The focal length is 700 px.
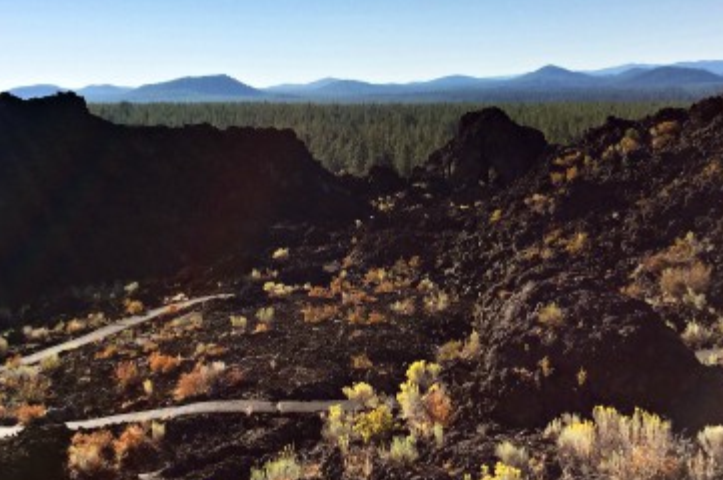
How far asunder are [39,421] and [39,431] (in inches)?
68.2

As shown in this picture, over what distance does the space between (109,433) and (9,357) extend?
1260 cm

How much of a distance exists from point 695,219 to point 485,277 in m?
7.70

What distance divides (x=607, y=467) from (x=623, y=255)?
15810mm

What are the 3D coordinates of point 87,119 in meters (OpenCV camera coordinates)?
(-19.96, -8.91, 51.82)

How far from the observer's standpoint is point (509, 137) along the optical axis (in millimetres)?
48739

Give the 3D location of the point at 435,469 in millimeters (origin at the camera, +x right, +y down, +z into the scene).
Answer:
(1071, 3246, 10158)

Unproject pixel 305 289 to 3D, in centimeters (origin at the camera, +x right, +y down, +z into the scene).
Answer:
(-226, 198, 2909)

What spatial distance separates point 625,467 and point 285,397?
30.8 feet

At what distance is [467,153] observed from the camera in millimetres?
50656

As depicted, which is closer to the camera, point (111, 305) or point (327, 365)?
point (327, 365)

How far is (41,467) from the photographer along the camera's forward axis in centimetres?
1356

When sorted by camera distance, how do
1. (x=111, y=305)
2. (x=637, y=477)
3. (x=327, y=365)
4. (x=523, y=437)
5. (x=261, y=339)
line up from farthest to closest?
(x=111, y=305)
(x=261, y=339)
(x=327, y=365)
(x=523, y=437)
(x=637, y=477)

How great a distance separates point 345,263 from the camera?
32387 mm

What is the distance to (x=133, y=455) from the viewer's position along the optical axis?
13.5 metres

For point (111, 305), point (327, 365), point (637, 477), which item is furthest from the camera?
point (111, 305)

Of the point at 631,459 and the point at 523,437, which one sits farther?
the point at 523,437

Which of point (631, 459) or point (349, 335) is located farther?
point (349, 335)

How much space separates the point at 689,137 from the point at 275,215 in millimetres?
28193

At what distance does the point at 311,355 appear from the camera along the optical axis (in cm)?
1890

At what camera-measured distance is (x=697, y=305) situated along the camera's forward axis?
1762cm

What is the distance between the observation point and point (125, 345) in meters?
23.6

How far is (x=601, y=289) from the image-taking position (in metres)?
13.2
